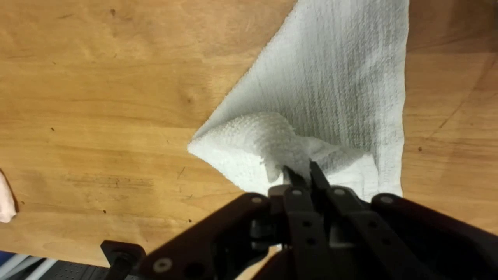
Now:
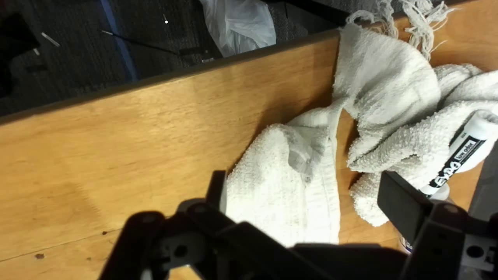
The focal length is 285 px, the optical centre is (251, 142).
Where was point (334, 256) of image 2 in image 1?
on the gripper
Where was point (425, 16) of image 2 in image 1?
out of view
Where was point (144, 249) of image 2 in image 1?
on the gripper
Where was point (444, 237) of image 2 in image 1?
on the gripper
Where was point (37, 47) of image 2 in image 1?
out of view
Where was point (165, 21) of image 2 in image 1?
out of view
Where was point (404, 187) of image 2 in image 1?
on the gripper
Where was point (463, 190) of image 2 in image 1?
out of view
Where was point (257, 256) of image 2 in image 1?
on the gripper
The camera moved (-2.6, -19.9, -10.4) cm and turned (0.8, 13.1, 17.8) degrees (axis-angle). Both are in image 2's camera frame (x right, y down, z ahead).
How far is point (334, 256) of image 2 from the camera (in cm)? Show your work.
In image 1: it moves with the camera, so can't triangulate
Estimated depth: about 9.1 cm
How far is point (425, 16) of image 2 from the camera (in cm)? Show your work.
In image 1: out of view, so can't triangulate
Estimated depth: about 22.7 cm
